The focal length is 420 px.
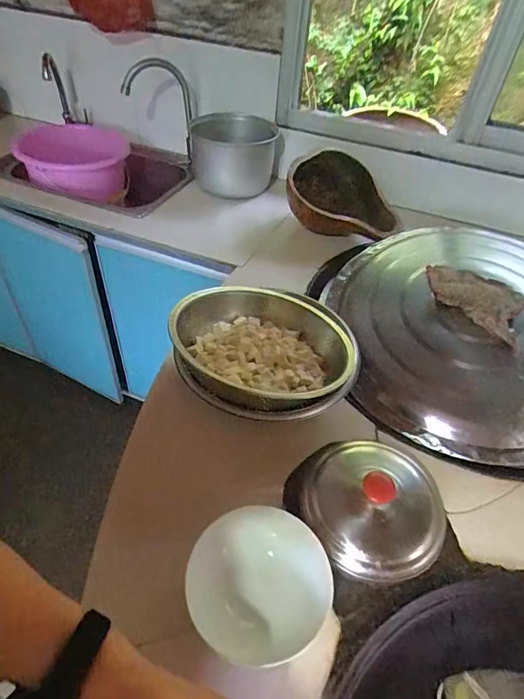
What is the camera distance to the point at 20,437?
147.5cm

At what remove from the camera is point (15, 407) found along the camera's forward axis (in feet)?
4.987

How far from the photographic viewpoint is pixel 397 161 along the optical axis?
116.2cm

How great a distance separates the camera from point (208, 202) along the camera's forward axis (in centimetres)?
114.7

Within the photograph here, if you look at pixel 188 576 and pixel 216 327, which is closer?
pixel 188 576

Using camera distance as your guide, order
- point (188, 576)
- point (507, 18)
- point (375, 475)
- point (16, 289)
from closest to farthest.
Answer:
point (188, 576)
point (375, 475)
point (507, 18)
point (16, 289)

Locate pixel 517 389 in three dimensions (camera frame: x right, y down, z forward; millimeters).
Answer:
(383, 60, 636)

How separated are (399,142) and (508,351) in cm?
71.8

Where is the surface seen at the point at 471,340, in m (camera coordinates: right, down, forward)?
(0.343, -0.014, 0.692)

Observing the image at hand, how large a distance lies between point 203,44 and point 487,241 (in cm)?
91.8

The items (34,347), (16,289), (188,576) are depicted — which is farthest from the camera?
(34,347)

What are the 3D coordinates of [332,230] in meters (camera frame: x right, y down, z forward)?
(0.168, -0.286, 1.014)

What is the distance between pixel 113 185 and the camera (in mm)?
1211

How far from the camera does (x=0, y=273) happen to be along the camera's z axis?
1.387m

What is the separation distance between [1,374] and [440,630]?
159.6cm

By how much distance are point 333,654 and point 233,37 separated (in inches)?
51.93

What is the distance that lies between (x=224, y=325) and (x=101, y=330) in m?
0.892

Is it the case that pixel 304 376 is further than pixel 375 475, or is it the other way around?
pixel 304 376

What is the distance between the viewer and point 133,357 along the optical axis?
1.495 metres

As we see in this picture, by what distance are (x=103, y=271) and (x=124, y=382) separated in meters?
0.524

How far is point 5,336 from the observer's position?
1.607m

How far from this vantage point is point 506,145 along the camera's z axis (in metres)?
1.011

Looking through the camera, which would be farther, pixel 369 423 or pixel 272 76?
pixel 272 76
